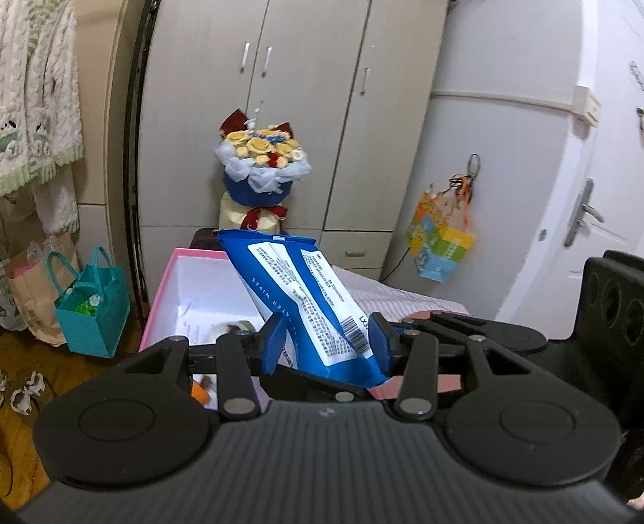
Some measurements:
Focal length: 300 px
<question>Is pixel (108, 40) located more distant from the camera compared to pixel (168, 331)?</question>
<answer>Yes</answer>
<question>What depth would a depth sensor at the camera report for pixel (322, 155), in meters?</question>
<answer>1.056</answer>
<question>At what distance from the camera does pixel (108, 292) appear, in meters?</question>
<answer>0.803</answer>
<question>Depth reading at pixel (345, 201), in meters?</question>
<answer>1.186</answer>
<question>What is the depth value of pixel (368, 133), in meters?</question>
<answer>1.075</answer>
